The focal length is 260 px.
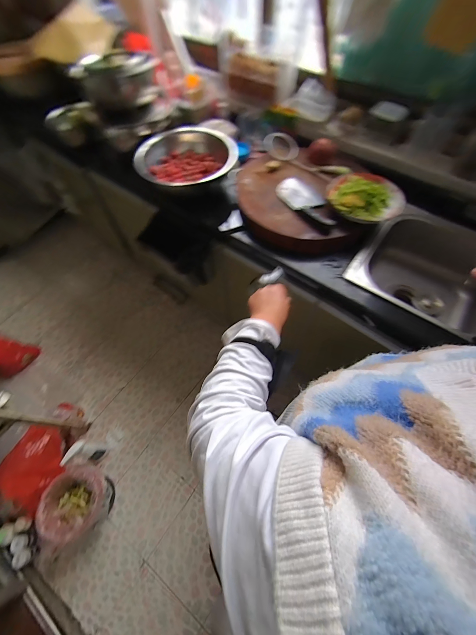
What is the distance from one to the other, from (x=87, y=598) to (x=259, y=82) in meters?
1.94

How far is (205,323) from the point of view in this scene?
4.927ft

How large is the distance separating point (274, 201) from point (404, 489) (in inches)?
30.71

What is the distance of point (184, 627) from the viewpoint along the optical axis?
0.93m

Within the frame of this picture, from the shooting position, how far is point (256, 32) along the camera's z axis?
82.1 centimetres

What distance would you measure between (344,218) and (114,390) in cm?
126.9

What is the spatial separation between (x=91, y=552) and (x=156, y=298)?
3.672 feet

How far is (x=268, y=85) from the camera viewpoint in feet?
2.89

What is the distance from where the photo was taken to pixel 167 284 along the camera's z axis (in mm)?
1438

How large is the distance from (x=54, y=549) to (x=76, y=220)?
1.66m

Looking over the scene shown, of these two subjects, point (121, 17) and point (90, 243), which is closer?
point (121, 17)

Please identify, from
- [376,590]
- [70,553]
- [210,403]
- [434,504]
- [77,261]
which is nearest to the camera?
[376,590]

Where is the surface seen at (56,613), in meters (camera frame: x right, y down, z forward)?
(-0.645, 1.051, 0.923)

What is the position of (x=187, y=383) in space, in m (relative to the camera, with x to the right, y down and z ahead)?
(-0.256, 0.334, 1.306)

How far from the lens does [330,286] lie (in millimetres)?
702

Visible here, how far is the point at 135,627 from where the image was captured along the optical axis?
928 millimetres

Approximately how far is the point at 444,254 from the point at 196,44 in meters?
1.19

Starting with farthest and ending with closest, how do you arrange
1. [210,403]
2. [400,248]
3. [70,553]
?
1. [70,553]
2. [400,248]
3. [210,403]

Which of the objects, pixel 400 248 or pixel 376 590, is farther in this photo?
pixel 400 248

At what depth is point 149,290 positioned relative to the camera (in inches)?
57.20

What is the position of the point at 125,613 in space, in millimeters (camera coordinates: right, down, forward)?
(-408, 1073, 942)

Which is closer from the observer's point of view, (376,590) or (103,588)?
(376,590)

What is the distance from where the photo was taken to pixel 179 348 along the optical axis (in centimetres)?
135.4
